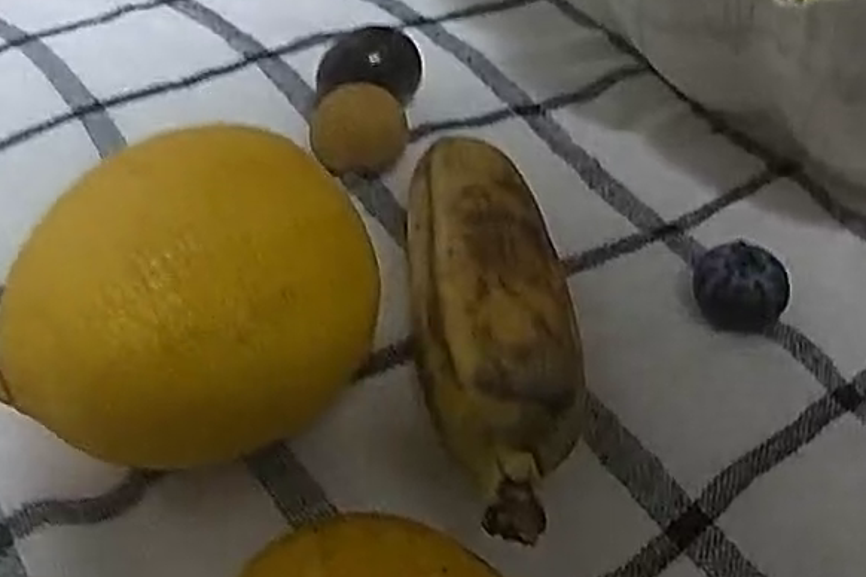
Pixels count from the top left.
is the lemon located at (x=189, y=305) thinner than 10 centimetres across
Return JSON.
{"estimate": true}
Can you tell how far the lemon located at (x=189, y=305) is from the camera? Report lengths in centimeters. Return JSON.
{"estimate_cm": 12.5}
